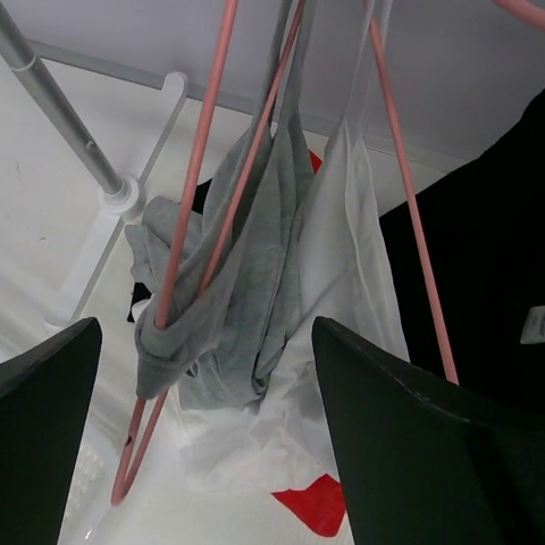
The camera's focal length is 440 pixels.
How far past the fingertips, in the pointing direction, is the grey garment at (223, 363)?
119 mm in the pointing direction.
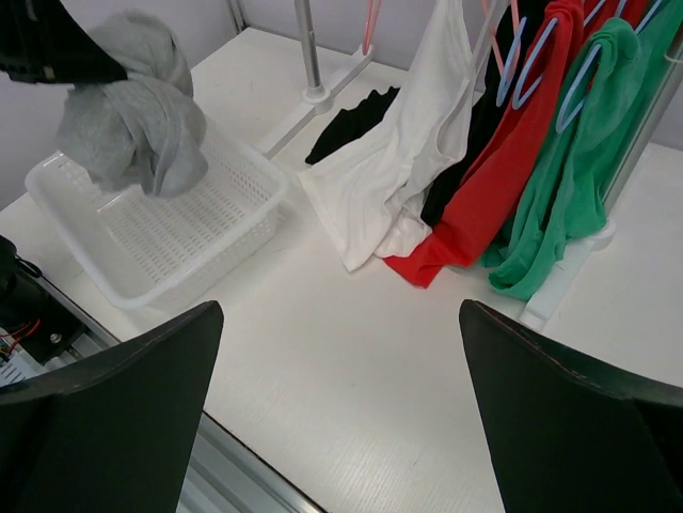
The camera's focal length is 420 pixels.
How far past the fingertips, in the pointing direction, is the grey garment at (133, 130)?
308 mm in the pointing direction.
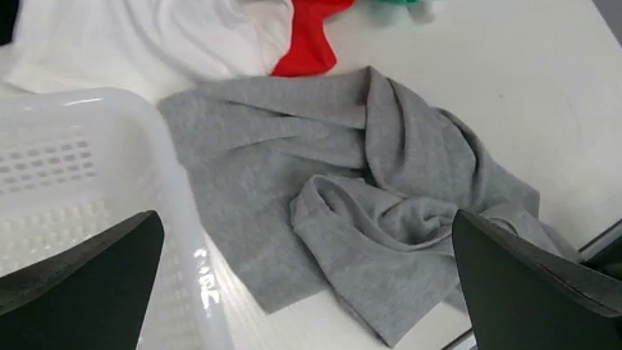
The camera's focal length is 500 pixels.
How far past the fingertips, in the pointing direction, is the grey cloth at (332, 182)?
169 mm in the pointing direction.
